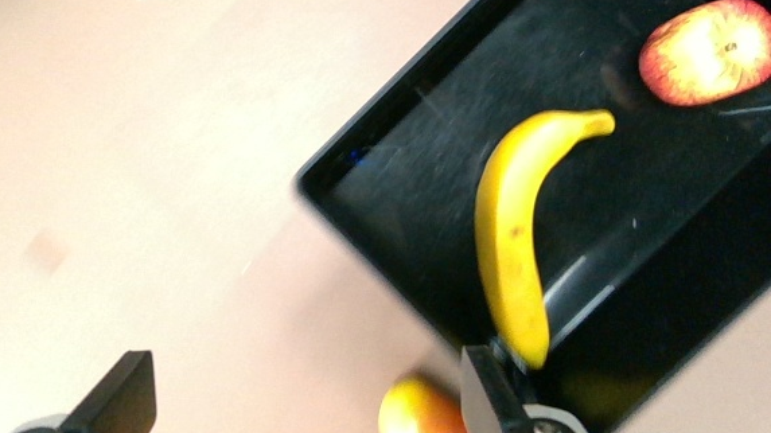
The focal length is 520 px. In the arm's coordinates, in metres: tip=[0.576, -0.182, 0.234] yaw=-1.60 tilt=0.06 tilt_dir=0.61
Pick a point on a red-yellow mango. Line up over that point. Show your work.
Red-yellow mango: pixel (427, 432)
Spot straight below the gripper: (343, 232)
Offset right in the picture ≈ 0.057 m
Offset up in the picture ≈ -0.132 m
Picture right, in the arm's axes = (cos(yaw), sin(yaw)) = (cos(-1.60), sin(-1.60)) = (-0.029, -1.000)
Picture up, in the arm's axes = (-sin(yaw), cos(yaw)) = (1.000, -0.029)
Move = offset right · picture right + offset up · picture up = 0.057 · (-0.029, -1.000) + (-0.132) · (1.000, -0.029) = (-0.134, -0.053) m
New position = tip + move = (0.576, -0.182) + (-0.134, -0.053) = (0.442, -0.235) m
Length of the move = √((-0.134)² + (-0.053)²) = 0.144 m
Lined up before moving (within 0.02 m)? 0.144 ≥ 0.02, so no
